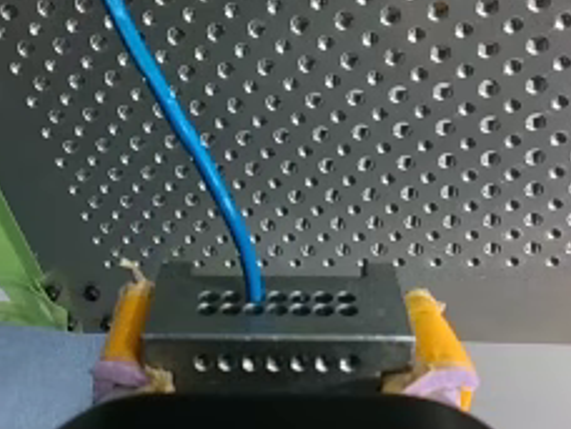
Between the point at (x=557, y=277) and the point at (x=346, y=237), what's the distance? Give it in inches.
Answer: 4.5 inches
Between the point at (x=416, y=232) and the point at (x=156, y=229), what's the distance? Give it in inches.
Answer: 5.9 inches
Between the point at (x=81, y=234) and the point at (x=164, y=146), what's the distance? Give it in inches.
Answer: 3.8 inches
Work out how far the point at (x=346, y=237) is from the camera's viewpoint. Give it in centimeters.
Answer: 41.7 centimeters
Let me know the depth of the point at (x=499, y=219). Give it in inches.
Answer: 15.4 inches
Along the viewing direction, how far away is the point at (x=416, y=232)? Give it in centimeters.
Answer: 40.5 centimeters
